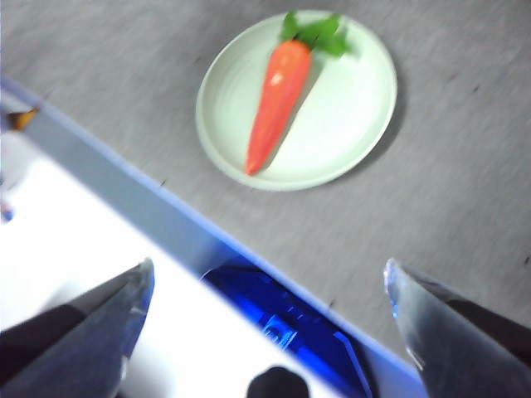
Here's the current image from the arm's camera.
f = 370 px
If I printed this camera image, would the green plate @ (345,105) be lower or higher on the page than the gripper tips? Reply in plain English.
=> In the camera image, the green plate @ (345,105) appears higher than the gripper tips.
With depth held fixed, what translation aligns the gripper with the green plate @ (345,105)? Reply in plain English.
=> 0.075 m right and 0.022 m up.
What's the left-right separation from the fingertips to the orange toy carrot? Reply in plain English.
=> Should be 0.019 m right.
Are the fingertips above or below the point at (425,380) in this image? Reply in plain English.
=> The fingertips appear above the point at (425,380) in the image.
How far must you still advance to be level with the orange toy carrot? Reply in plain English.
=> 0.272 m or so.
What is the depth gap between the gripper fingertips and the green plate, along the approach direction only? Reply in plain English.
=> About 0.271 m.
